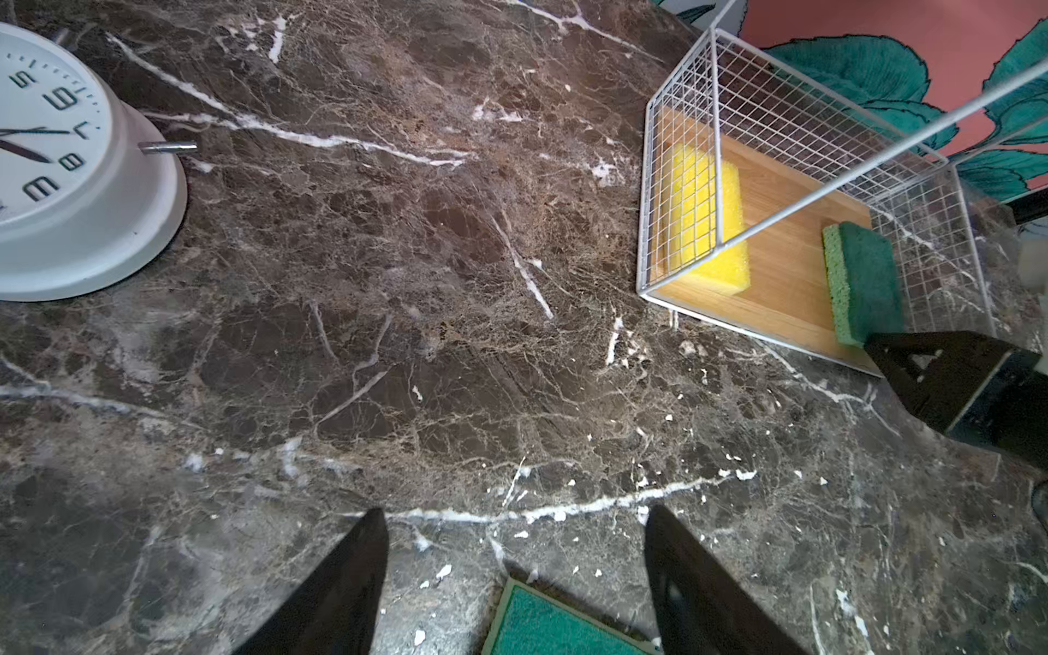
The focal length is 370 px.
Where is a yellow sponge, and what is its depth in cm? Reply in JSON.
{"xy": [689, 185], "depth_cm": 30.9}
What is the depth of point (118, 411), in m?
0.184
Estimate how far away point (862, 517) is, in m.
0.320
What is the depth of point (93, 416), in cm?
18.1
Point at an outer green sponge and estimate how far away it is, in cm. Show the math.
Position in the image: (860, 262)
Opposite edges: (855, 224), (871, 333)
Size in the image = √((871 - 855)² + (333 - 224)²) = 110 px
Real size ≈ 10.8 cm
Distance = focal length · real size / size in the image = 370 · 10.8 / 110 = 36.3 cm
